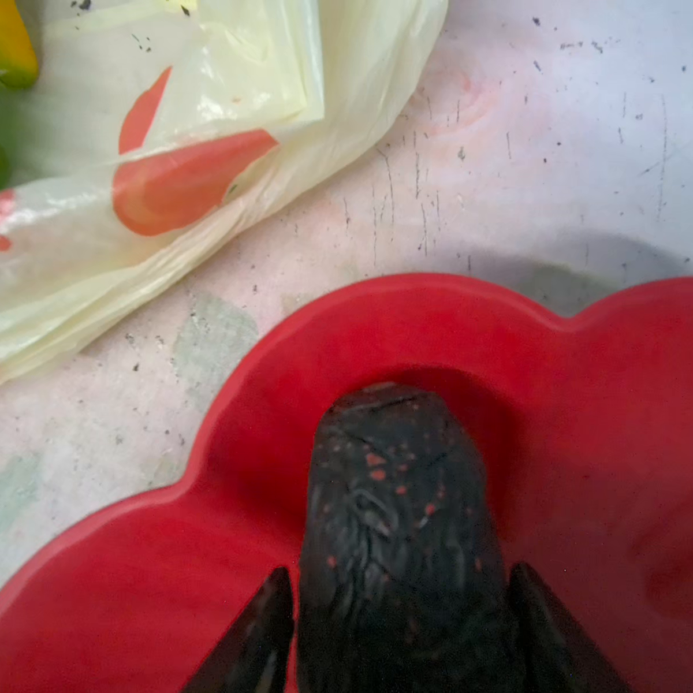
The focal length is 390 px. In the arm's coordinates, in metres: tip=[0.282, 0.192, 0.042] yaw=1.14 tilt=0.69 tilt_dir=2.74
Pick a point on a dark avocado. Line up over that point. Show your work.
Dark avocado: at (394, 510)
Spot straight below the gripper: (392, 580)
Error right in the image ≈ 0.001 m
Error up in the image ≈ 0.018 m
Image right, in the arm's axes = (cos(yaw), sin(yaw)) = (cos(1.14), sin(1.14)) = (0.418, 0.909)
Image up, in the arm's axes = (-sin(yaw), cos(yaw)) = (-0.909, 0.418)
Move = error right × image right + error up × image up = 0.001 × (0.418, 0.909) + 0.018 × (-0.909, 0.418) = (-0.016, 0.008) m
Target = tip + move = (0.282, 0.192) + (-0.016, 0.008) = (0.266, 0.200) m
Length of the move = √((-0.016)² + 0.008²) = 0.018 m
Lined up to begin with (within 0.02 m)? 0.018 < 0.02, so yes
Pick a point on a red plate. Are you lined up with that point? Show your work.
Red plate: at (430, 286)
Spot straight below the gripper: (392, 580)
Error right in the image ≈ 0.008 m
Error up in the image ≈ 0.061 m
Image right, in the arm's axes = (cos(yaw), sin(yaw)) = (cos(1.14), sin(1.14)) = (0.418, 0.909)
Image up, in the arm's axes = (-sin(yaw), cos(yaw)) = (-0.909, 0.418)
Move = error right × image right + error up × image up = 0.008 × (0.418, 0.909) + 0.061 × (-0.909, 0.418) = (-0.052, 0.033) m
Target = tip + move = (0.282, 0.192) + (-0.052, 0.033) = (0.230, 0.225) m
Length of the move = √((-0.052)² + 0.033²) = 0.062 m
Lined up (within 0.02 m)? 0.062 ≥ 0.02, so no
